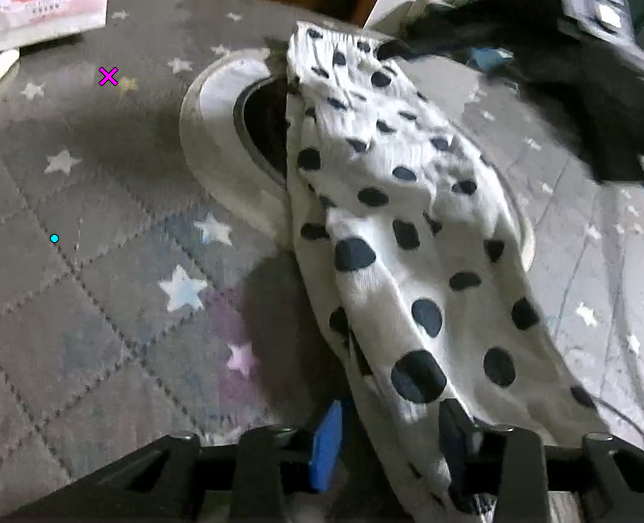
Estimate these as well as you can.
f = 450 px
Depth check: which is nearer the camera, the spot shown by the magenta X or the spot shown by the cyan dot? spot shown by the cyan dot
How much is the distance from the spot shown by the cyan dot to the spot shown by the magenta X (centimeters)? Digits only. 18.0
